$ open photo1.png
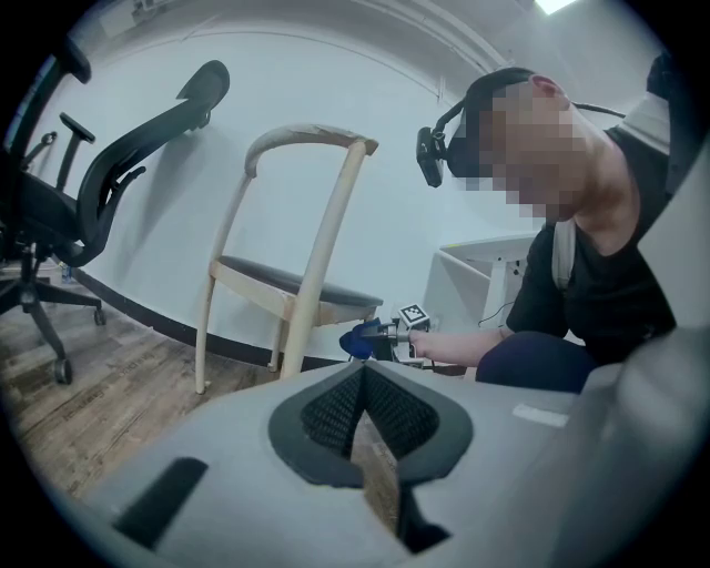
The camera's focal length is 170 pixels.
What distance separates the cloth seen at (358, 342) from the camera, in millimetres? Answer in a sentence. Seen from the camera, the cloth seen at (358, 342) lies at a depth of 426 millimeters.
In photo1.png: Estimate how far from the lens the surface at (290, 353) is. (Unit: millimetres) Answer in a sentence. The surface at (290, 353) is at a depth of 210 millimeters.
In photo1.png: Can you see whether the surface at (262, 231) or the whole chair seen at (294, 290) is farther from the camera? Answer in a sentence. Of the surface at (262, 231) and the whole chair seen at (294, 290), the one with the larger depth is the surface at (262, 231).
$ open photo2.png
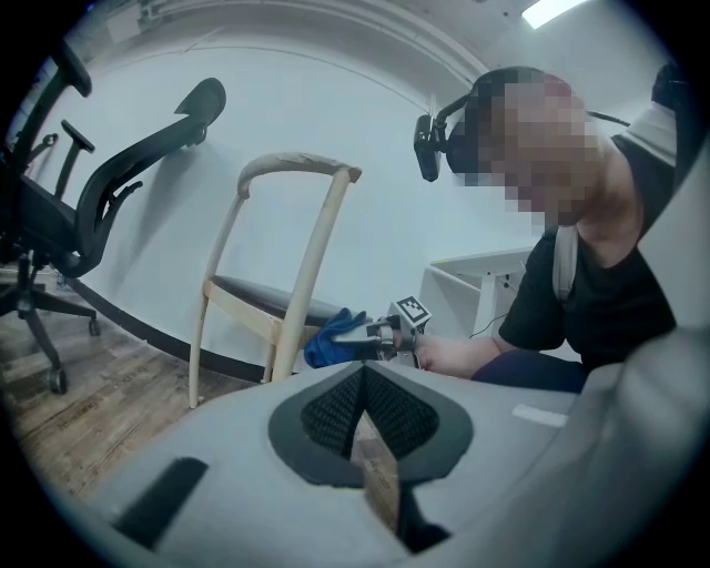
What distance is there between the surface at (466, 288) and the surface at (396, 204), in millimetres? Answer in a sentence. The estimated distance from the surface at (396, 204) to the surface at (466, 288) is 743 millimeters.
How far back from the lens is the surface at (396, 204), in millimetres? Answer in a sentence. The z-distance from the camera to the surface at (396, 204) is 867 millimeters.
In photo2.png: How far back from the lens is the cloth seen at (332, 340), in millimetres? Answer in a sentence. From the lens, the cloth seen at (332, 340) is about 263 millimeters away.
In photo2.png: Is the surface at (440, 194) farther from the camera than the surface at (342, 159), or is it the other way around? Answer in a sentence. From the camera's viewpoint, the farther of the surface at (440, 194) and the surface at (342, 159) is the surface at (440, 194).
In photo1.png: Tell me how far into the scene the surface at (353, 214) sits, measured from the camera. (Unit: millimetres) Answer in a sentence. Along the camera's viewing axis, the surface at (353, 214) is 729 millimeters out.
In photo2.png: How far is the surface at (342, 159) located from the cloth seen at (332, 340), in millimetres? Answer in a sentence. distance from the surface at (342, 159) to the cloth seen at (332, 340) is roughly 901 millimeters
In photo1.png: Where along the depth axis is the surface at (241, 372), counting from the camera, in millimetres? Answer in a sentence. The surface at (241, 372) sits 517 millimeters from the camera.
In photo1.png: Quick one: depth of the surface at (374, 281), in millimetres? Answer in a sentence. The surface at (374, 281) is at a depth of 775 millimeters.
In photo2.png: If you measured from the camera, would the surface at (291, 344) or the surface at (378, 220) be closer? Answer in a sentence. Comparing the surface at (291, 344) and the surface at (378, 220), the smaller distance from the camera belongs to the surface at (291, 344).
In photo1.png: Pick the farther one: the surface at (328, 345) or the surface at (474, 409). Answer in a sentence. From the camera's viewpoint, the farther of the surface at (328, 345) and the surface at (474, 409) is the surface at (328, 345).
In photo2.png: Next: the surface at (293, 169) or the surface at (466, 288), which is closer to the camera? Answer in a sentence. From the camera's viewpoint, the closer of the surface at (293, 169) and the surface at (466, 288) is the surface at (293, 169).
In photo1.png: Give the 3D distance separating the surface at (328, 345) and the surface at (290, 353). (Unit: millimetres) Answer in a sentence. The surface at (290, 353) lies at a distance from the surface at (328, 345) of about 539 millimeters.
